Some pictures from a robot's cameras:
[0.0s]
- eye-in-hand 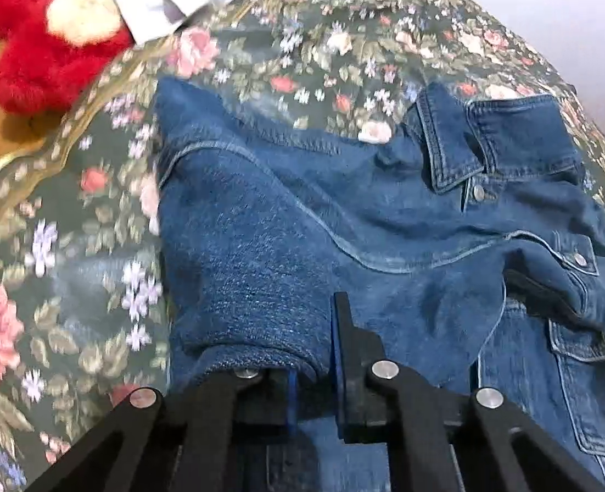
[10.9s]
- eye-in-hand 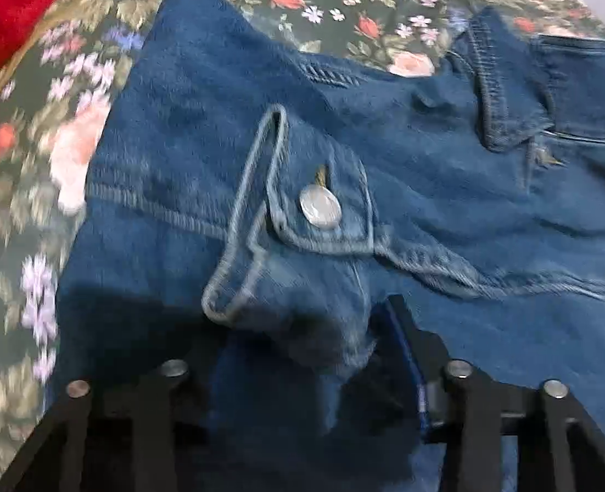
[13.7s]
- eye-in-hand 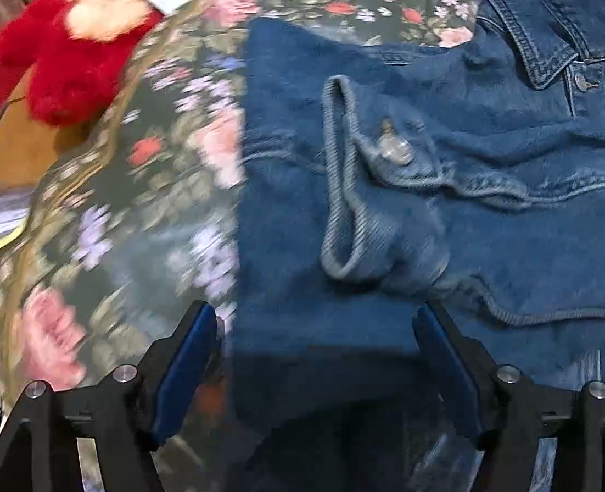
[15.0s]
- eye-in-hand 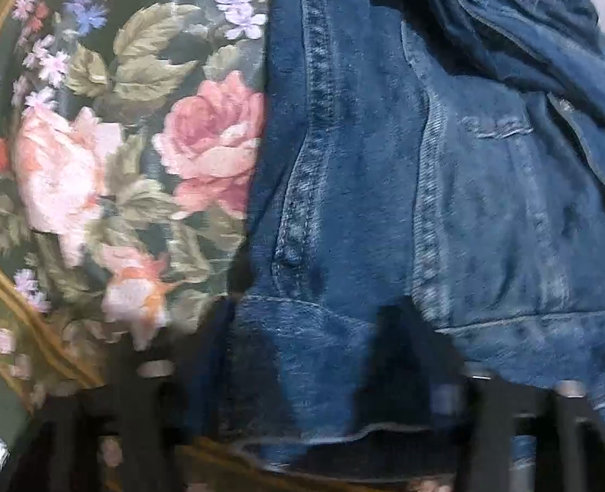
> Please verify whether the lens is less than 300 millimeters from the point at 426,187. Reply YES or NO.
YES
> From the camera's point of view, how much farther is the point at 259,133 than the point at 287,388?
About 38 millimeters
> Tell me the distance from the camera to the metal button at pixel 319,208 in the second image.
About 109 millimeters
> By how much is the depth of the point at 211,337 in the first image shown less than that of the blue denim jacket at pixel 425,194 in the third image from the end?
59 millimeters
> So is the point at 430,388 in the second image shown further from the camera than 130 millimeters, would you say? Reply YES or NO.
NO
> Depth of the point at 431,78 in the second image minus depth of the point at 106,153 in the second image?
About 84 millimeters
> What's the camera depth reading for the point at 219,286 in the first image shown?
About 105 millimeters
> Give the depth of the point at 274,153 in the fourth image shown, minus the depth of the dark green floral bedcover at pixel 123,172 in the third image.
-24 millimeters
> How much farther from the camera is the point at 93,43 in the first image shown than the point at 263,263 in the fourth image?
148 millimeters
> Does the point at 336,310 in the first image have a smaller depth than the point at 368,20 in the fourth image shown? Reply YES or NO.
YES
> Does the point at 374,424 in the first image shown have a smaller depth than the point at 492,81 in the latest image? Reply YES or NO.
YES
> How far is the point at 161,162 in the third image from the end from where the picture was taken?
About 97 millimeters
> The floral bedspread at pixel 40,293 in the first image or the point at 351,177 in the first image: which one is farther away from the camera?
The point at 351,177 in the first image
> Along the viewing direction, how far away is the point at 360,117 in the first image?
About 306 millimeters
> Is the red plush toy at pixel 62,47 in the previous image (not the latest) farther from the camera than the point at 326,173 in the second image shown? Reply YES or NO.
YES
